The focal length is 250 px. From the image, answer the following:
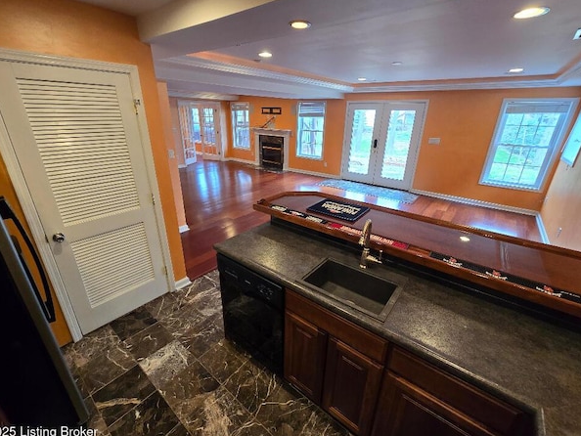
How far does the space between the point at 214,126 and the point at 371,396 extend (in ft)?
32.2

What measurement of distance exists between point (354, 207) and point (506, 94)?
200 inches

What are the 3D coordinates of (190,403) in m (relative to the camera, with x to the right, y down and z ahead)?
(-0.67, 1.23, 1.66)

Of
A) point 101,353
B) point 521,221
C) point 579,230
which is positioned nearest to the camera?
point 101,353

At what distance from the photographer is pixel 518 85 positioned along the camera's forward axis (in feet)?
15.0

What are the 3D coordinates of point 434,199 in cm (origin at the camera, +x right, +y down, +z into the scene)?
(337, -42, 596)

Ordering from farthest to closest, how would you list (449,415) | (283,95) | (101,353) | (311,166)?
(311,166)
(283,95)
(101,353)
(449,415)

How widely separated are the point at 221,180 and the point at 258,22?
584 cm

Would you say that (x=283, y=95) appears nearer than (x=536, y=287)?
No

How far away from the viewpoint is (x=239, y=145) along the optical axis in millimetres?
9529

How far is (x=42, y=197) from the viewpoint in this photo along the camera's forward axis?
5.53ft

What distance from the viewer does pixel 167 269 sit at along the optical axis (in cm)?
255

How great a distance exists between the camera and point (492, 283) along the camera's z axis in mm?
1218

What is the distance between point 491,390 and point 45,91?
8.97 ft

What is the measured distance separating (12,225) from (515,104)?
7.20m

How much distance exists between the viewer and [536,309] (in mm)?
1184

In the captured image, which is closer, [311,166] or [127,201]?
[127,201]

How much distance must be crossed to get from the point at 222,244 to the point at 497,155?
236 inches

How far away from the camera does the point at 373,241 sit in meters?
1.53

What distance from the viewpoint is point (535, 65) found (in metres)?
3.49

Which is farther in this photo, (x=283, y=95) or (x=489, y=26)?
(x=283, y=95)

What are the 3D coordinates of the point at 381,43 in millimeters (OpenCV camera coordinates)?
(953, -1828, 2655)

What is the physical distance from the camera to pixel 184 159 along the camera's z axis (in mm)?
8375
